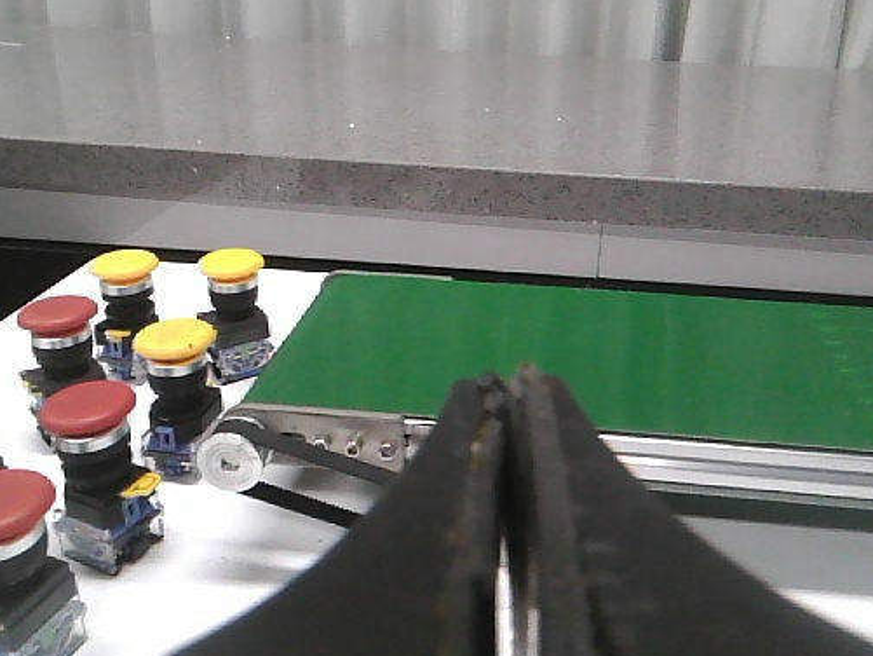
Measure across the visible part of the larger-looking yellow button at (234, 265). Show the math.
Physical size ≈ 3.7 cm
Endpoints: (199, 265), (262, 265)
Size in pixels = 262 - 199 = 63 px
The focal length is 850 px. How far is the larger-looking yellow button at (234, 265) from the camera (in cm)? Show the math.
Distance from the camera = focal length · physical size / size in pixels = 850 · 3.7 / 63 = 49.9 cm
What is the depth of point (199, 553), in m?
0.390
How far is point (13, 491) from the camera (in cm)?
31.1
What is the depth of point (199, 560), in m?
0.386
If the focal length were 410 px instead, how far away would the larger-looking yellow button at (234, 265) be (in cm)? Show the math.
Distance from the camera = focal length · physical size / size in pixels = 410 · 3.7 / 63 = 24.1 cm
